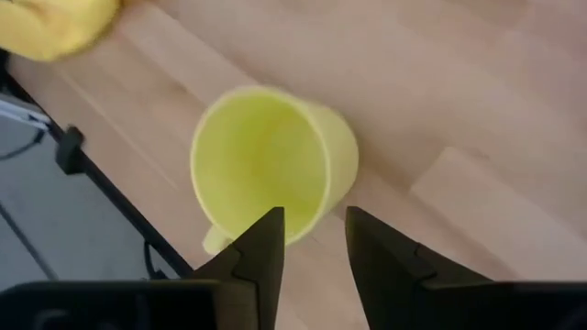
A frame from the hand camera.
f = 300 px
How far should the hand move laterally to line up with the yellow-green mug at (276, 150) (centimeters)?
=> left by 2 centimeters
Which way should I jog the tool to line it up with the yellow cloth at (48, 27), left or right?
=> left
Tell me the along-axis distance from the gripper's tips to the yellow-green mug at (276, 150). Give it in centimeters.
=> 14 centimeters
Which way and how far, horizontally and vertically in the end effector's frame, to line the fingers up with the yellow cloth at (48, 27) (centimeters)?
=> left by 28 centimeters / up by 9 centimeters
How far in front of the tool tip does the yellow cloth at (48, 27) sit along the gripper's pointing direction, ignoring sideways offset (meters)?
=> 0.26 meters
